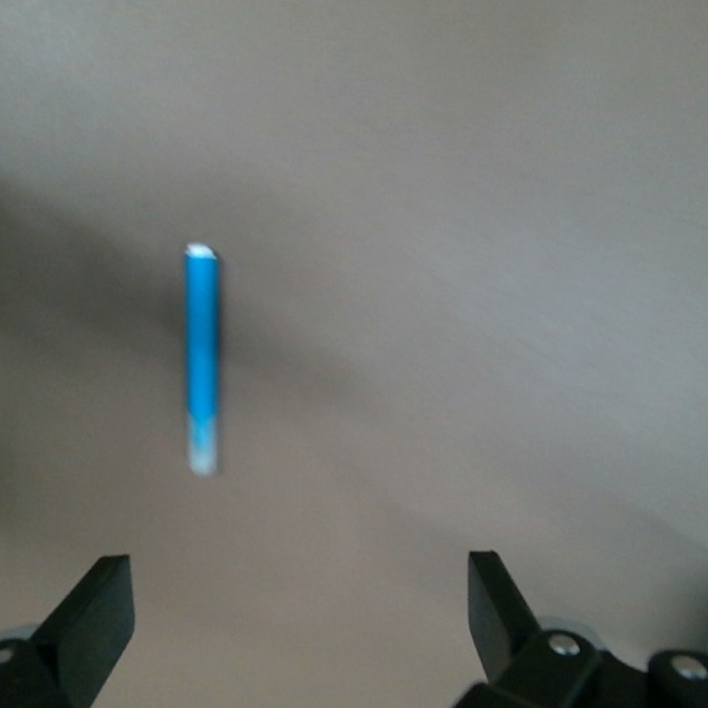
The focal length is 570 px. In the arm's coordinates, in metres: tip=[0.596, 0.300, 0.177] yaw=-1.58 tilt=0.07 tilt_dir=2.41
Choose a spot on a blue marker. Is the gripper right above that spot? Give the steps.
Blue marker: at (204, 356)
Going straight down, the gripper lands at: (330, 408)
Error right in the image ≈ -0.068 m
Error up in the image ≈ 0.034 m
Image right, in the arm's axes = (cos(yaw), sin(yaw)) = (cos(-1.58), sin(-1.58)) = (-0.009, -1.000)
Image up, in the arm's axes = (-sin(yaw), cos(yaw)) = (1.000, -0.009)
Move = error right × image right + error up × image up = -0.068 × (-0.009, -1.000) + 0.034 × (1.000, -0.009) = (0.035, 0.068) m
Goal = tip + move = (0.596, 0.300) + (0.035, 0.068) = (0.631, 0.368) m
Distance to move = √(0.035² + 0.068²) = 0.076 m
Lined up (within 0.02 m)? 0.076 ≥ 0.02, so no
